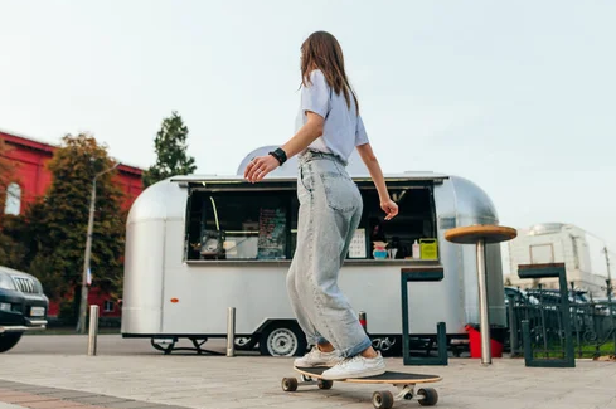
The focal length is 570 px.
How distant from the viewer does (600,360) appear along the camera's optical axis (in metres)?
7.61

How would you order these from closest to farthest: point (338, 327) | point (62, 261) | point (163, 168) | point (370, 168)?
point (338, 327), point (370, 168), point (62, 261), point (163, 168)

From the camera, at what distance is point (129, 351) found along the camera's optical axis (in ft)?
35.2

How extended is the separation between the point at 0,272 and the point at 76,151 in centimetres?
2339

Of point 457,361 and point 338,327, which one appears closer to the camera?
point 338,327

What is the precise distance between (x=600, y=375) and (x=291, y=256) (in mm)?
4833

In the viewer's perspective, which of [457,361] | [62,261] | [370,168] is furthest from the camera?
[62,261]

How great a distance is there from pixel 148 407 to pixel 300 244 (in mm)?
1151

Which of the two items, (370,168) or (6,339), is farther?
(6,339)

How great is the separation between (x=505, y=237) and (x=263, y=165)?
13.6ft

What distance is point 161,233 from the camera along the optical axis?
9038 mm

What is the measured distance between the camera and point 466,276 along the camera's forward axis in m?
8.61

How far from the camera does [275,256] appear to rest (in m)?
9.08

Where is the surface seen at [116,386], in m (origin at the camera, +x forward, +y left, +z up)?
(3.65, 1.25, -1.19)

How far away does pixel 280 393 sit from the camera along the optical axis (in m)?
3.49

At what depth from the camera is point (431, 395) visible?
9.65 ft

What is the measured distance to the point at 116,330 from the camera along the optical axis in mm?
28784

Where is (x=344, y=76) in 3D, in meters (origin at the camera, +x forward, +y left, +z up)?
(3.46, -0.22, 0.77)

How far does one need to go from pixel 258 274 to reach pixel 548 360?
4.28 meters

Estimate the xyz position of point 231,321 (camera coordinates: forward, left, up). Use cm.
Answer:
(845, 115, -176)

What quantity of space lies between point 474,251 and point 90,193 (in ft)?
82.2

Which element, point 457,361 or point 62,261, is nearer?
point 457,361

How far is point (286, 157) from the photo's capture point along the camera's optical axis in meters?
3.00
